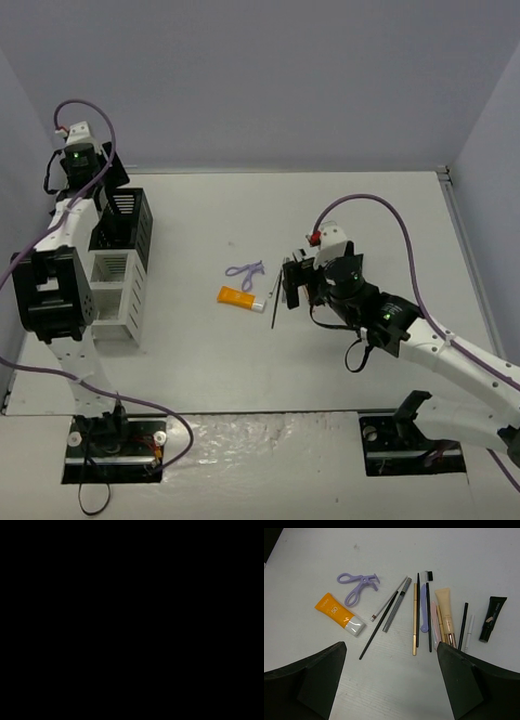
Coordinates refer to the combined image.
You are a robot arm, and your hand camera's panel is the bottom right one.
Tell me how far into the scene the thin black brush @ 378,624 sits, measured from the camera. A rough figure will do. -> 13 in
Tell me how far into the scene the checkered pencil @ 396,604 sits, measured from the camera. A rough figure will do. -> 13 in
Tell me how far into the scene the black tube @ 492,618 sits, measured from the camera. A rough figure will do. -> 12 in
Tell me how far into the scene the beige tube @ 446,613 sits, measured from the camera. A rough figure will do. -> 12 in
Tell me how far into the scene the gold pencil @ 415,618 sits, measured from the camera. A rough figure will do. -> 13 in
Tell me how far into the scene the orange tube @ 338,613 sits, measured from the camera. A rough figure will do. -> 13 in
